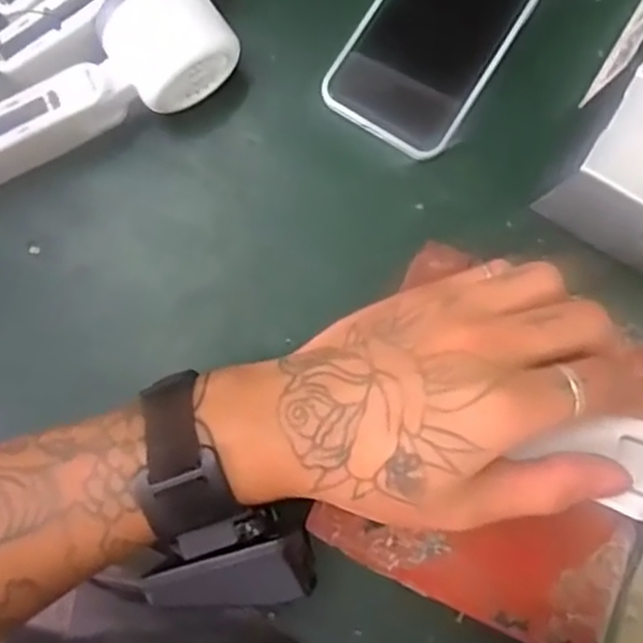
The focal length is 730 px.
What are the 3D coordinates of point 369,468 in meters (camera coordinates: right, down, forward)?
(0.018, 0.055, 0.290)

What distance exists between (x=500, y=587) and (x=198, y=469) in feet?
0.468

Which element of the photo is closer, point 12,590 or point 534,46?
point 12,590

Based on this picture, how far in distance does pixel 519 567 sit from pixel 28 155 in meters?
0.301

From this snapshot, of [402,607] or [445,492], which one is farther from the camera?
[402,607]

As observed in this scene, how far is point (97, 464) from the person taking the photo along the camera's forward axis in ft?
0.978

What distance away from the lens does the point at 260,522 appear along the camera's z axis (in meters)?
0.320

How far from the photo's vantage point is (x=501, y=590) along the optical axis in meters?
0.335

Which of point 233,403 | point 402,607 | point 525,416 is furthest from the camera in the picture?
point 402,607

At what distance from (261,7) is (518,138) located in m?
0.159

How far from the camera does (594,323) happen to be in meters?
0.299

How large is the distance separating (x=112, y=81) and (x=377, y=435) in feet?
0.692

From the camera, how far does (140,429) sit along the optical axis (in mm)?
304

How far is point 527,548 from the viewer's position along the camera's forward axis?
0.338 meters

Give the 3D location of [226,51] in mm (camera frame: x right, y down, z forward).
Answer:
(-48, -137, 355)

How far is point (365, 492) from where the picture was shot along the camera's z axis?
0.964 ft

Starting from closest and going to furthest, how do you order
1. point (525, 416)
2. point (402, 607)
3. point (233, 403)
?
1. point (525, 416)
2. point (233, 403)
3. point (402, 607)

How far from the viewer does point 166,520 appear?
0.299 meters

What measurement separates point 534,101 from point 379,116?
0.085 metres

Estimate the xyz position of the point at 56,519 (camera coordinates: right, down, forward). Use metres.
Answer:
(-0.105, 0.076, 0.295)

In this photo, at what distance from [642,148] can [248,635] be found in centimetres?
38.9

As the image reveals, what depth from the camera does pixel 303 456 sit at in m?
0.294

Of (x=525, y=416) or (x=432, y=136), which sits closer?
(x=525, y=416)
